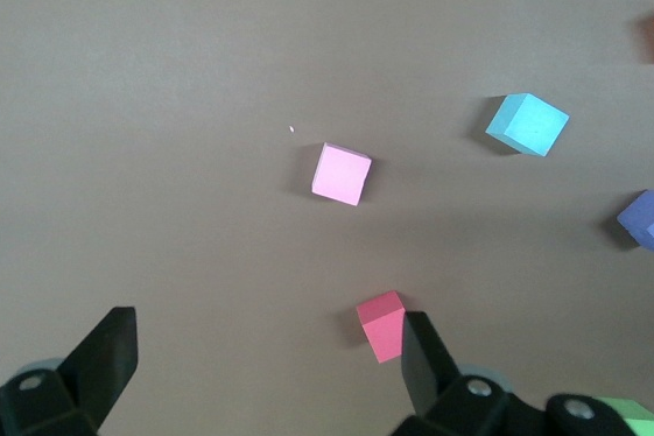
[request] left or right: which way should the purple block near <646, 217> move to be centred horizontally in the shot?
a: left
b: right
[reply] a
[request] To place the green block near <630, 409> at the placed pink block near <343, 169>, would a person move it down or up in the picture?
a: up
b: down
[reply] a
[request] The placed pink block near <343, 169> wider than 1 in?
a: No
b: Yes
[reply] b
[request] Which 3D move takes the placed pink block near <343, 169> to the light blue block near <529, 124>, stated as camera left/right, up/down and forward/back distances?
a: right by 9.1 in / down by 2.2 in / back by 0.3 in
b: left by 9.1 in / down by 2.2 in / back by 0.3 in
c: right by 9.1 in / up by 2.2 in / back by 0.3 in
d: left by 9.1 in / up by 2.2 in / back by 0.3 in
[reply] c
